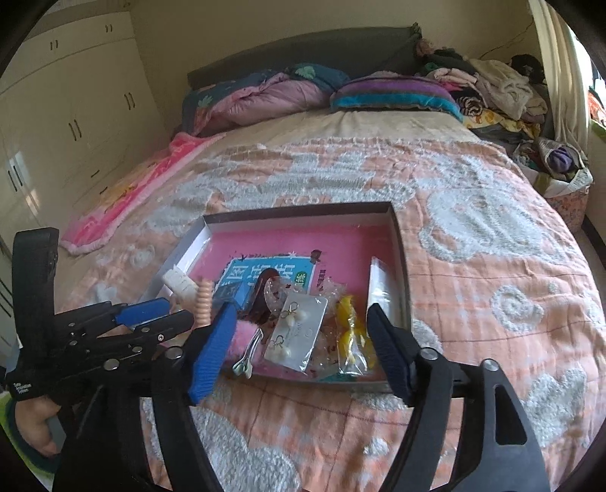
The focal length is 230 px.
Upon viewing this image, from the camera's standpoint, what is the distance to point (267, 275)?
25.8cm

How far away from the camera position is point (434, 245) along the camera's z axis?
0.855 feet

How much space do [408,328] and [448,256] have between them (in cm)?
13.8

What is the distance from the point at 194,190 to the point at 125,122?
2356mm

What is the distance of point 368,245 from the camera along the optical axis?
28.5 centimetres

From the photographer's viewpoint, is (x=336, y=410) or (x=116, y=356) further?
(x=336, y=410)

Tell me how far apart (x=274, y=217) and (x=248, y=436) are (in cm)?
28.3

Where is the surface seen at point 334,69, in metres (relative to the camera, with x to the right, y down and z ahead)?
(0.181, -0.978, 0.993)

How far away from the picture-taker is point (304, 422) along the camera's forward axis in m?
0.153

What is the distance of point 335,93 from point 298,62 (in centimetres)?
92.6

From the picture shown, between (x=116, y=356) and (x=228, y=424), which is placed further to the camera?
(x=228, y=424)

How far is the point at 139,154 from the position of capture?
6.604 feet

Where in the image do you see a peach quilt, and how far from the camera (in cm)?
(492,265), 21.1 cm

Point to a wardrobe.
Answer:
(68,114)

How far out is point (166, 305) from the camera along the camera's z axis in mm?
200

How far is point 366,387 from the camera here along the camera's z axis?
0.161m

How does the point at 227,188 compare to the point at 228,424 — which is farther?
the point at 227,188

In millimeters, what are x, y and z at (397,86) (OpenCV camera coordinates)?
(436, -734, 803)

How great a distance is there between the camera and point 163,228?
1.472 ft
